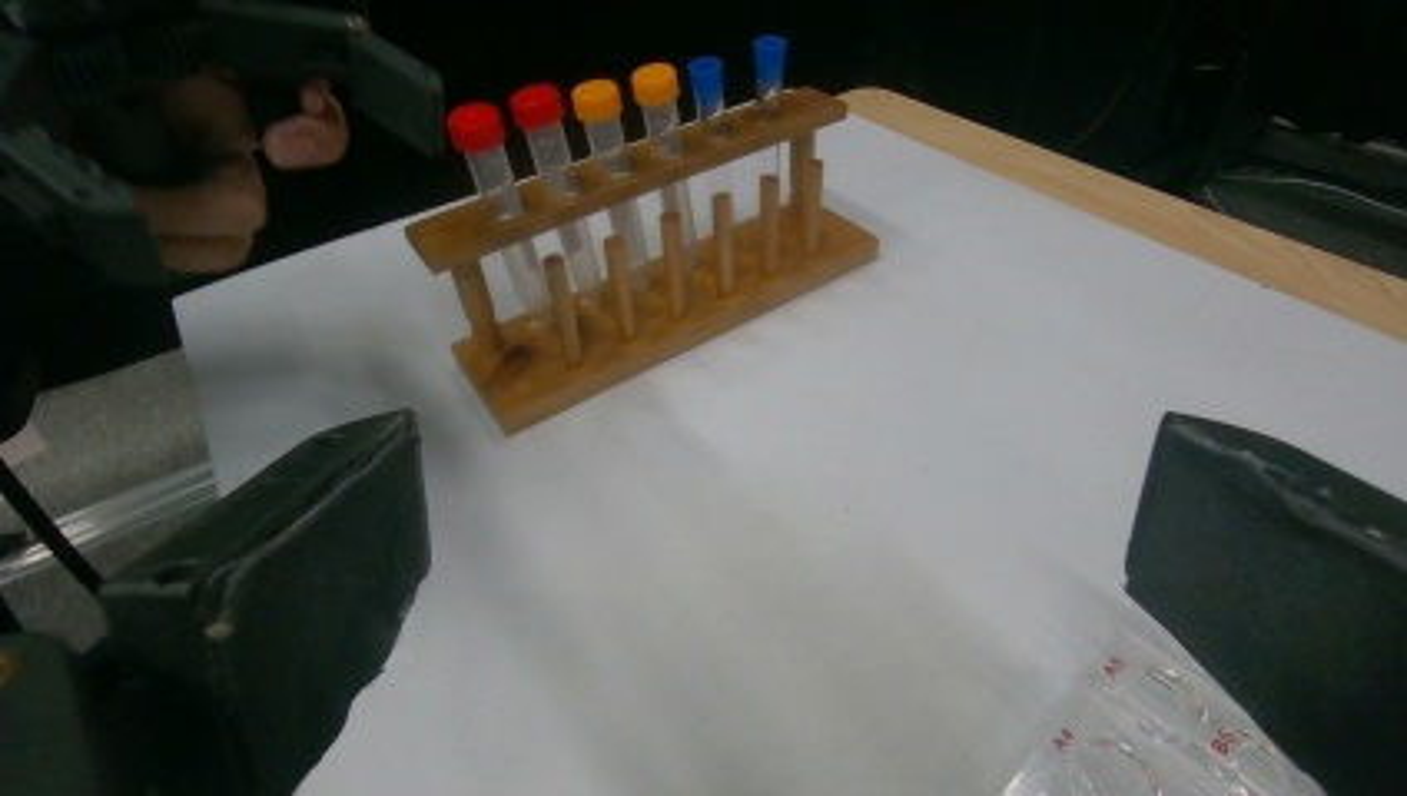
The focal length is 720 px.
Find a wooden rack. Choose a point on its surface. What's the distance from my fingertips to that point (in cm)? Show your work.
Where the fingertips would meet: pixel (759, 439), depth ≈ 11.2 cm
Wooden rack: pixel (555, 356), depth ≈ 36.0 cm
Ahead = object depth - fingertip depth = 36.0 - 11.2 = 24.8 cm
Right of the fingertips ≈ -8.2 cm
Down from the fingertips ≈ -2.7 cm
Distance = √(ahead² + right² + down²) = √(24.8² + (-8.2)² + (-2.7)²) = 26.3 cm
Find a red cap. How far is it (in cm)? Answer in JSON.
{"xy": [476, 121], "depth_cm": 29.6}
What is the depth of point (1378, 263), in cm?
142.9
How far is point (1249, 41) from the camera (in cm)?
131.8
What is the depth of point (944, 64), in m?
1.576
